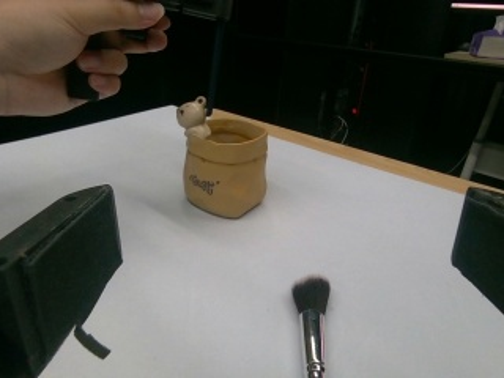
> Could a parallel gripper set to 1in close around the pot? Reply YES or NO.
NO
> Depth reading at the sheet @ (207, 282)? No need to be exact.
around 10in
